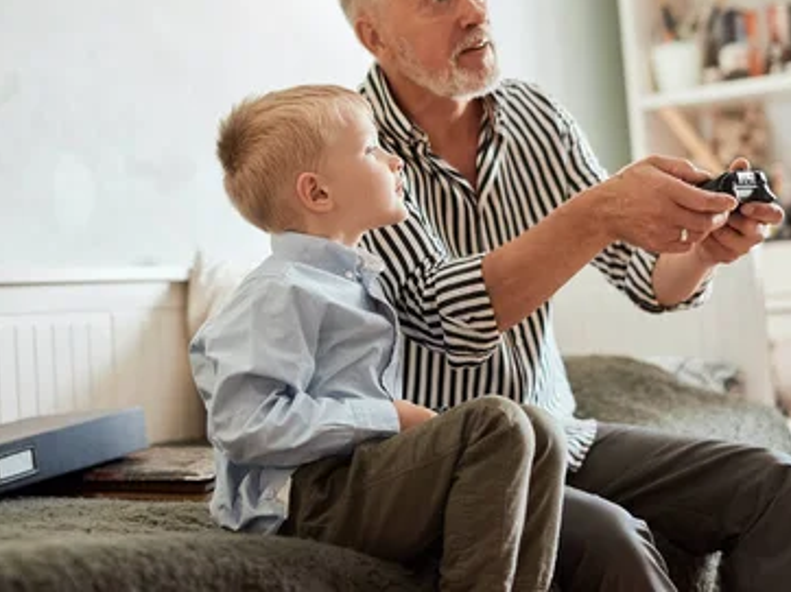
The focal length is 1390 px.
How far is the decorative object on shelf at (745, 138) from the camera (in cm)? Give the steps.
Endpoints: (757, 101), (757, 166)
True span ~ 18.2 cm
Apparent span = 166 - 101 = 65 px
Depth = focal length * true span / apparent span = 1390 * 18.2 / 65 = 389.2 cm
